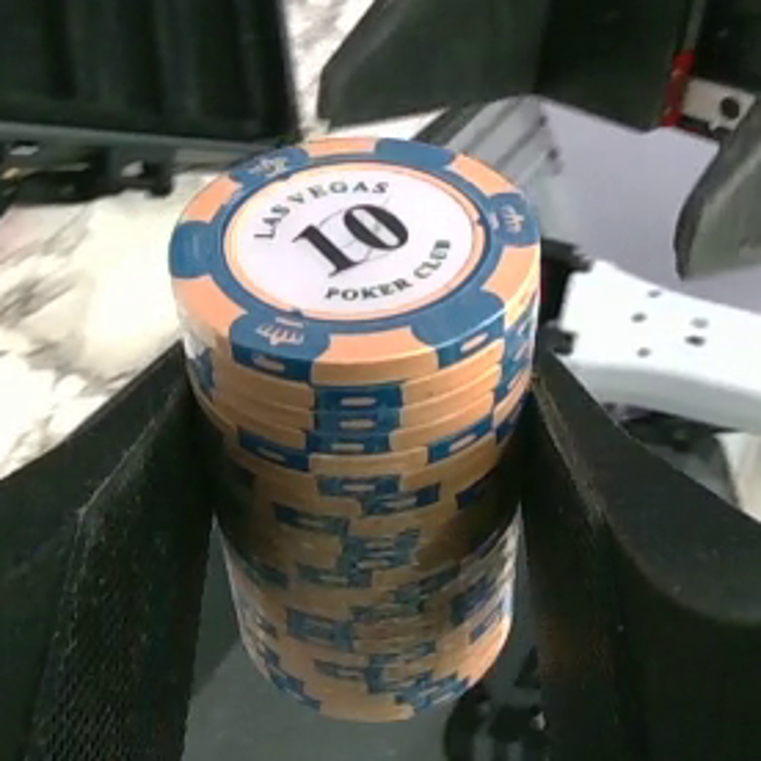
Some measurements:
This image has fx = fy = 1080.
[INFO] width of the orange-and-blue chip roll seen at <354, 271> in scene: 33 mm
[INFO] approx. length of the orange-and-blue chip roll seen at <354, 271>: 76 mm
